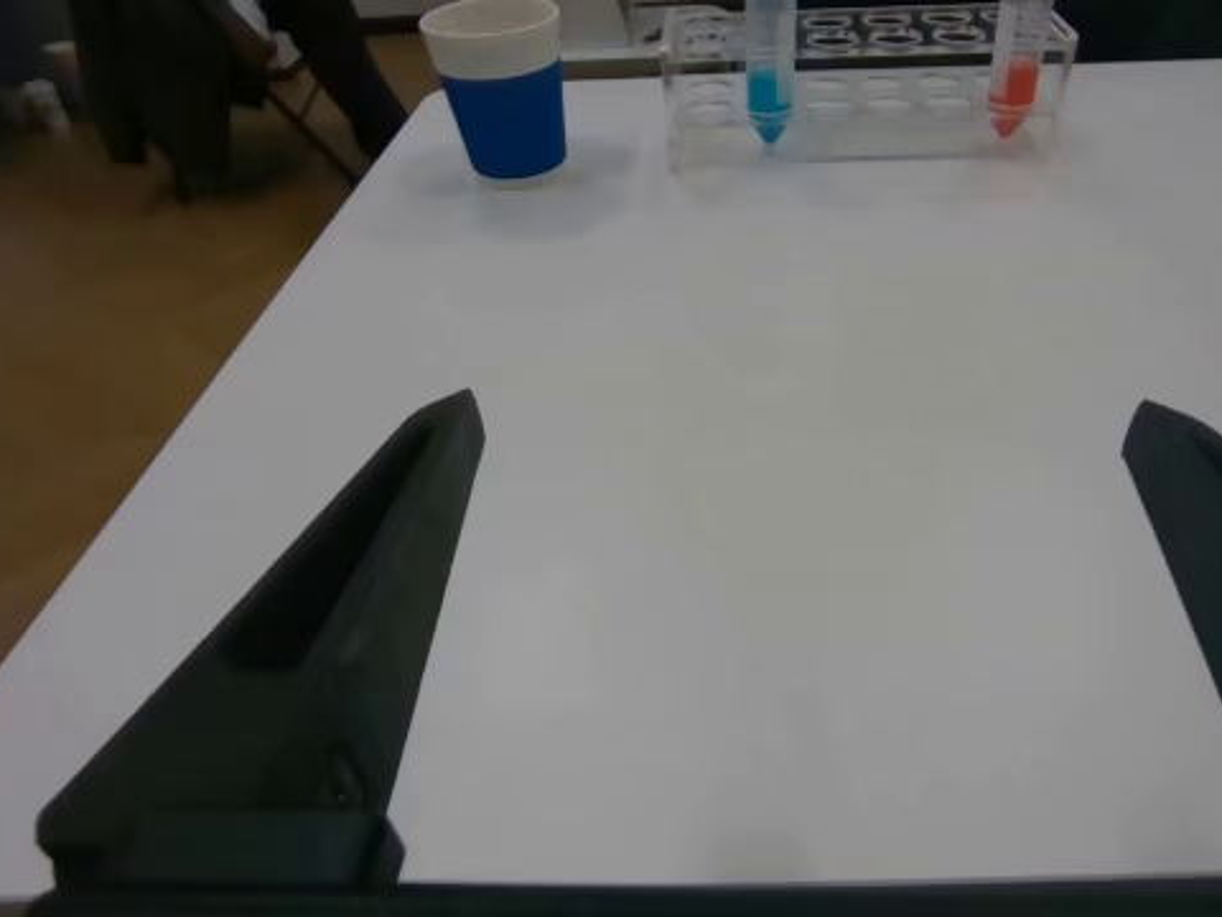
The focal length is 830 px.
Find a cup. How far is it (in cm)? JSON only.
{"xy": [487, 36], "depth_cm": 43.0}
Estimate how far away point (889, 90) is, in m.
0.546
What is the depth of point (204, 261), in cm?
191.6
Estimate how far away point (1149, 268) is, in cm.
41.3
